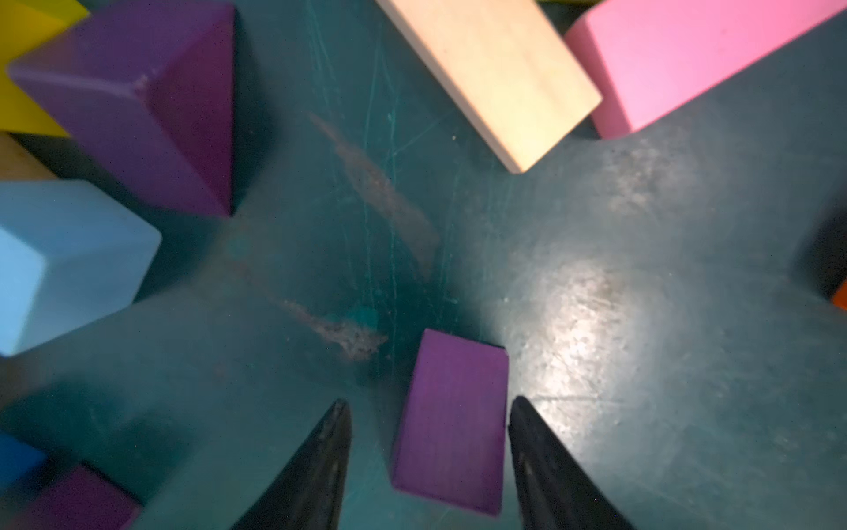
### Which side of the pink oblong block @ x=687, y=60 would you tap to send it toward the middle of the picture, right or left?
1) right 2) left
1

### If the pink oblong block @ x=687, y=60 were pushed directly away from the natural-wood block @ x=490, y=78, would it move to the right or left in the image?
1) right 2) left
1

